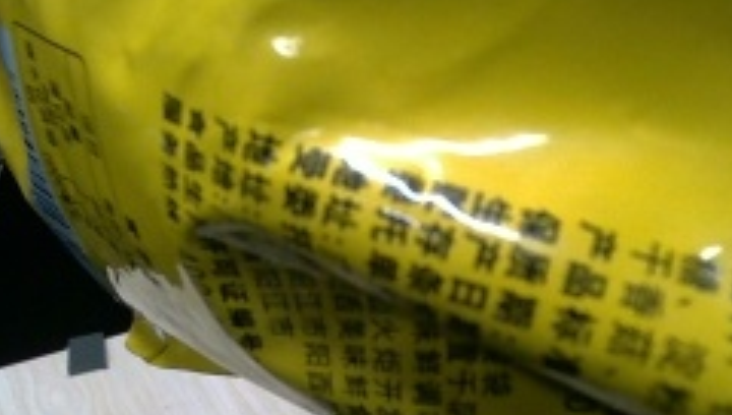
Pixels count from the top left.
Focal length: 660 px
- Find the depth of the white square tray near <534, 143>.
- I can't find the white square tray in this picture.
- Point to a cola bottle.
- I can't find the cola bottle in this picture.
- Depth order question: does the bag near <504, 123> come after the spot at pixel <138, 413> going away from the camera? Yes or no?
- No.
